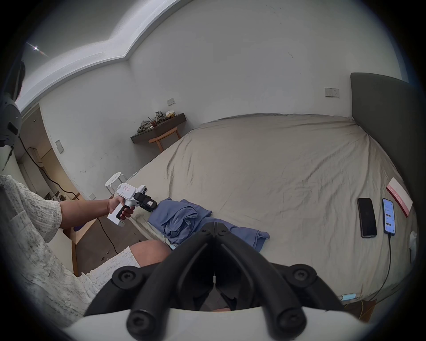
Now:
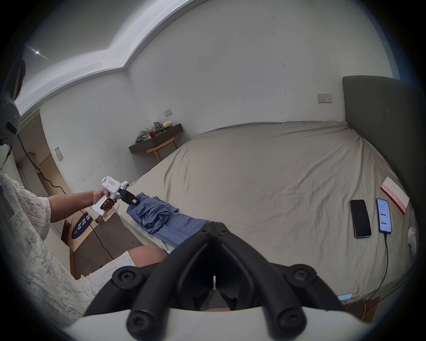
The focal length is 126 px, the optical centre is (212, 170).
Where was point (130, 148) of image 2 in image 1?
[131, 138]
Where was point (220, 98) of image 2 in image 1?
[224, 88]
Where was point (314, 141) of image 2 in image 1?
[321, 134]
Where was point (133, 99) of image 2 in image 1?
[135, 89]
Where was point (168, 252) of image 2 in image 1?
[172, 247]
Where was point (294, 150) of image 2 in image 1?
[302, 143]
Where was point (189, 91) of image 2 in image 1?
[193, 80]
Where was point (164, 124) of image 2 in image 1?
[167, 114]
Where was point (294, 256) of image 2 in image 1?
[303, 253]
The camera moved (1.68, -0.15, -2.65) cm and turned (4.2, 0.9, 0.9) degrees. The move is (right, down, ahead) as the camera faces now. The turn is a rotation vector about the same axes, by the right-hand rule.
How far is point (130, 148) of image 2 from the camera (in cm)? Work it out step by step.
Same point in image 1: (131, 138)
Lens distortion: too large to triangulate
Depth ≈ 202.3 cm
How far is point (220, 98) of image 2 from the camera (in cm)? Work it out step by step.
Same point in image 1: (224, 88)
Lens distortion: too large to triangulate
Depth ≈ 140.8 cm
